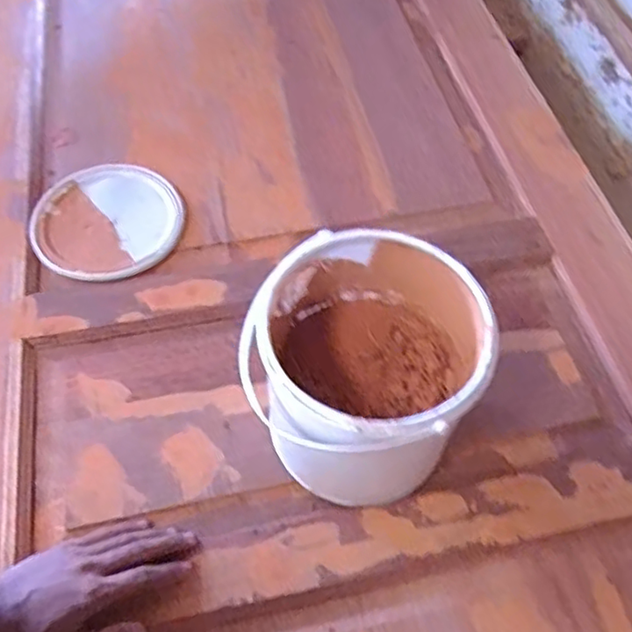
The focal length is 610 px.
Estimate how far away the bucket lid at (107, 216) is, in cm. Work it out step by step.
Edges: (28, 224), (185, 224)
Real size ~ 18.9 cm
Size in pixels = 185 - 28 = 157 px
Depth = focal length * real size / size in pixels = 610 * 18.9 / 157 = 73.4 cm
